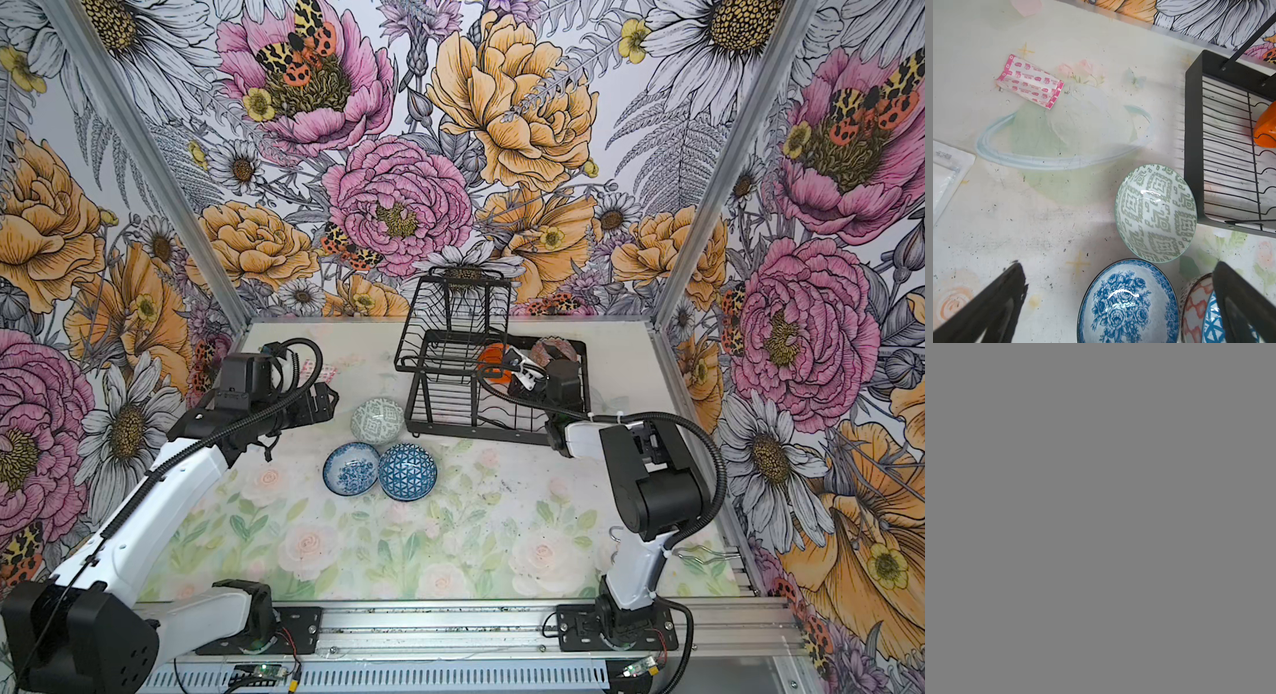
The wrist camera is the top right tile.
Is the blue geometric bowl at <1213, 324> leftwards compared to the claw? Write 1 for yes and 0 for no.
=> 0
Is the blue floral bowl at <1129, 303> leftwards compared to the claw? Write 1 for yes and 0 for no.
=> 0
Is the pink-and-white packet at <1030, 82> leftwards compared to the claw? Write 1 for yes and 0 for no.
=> 1
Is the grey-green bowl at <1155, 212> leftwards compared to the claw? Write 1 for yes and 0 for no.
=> 0
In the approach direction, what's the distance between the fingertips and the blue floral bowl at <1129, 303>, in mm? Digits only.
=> 92
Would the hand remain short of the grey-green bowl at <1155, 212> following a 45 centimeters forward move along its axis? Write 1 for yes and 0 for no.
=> 0
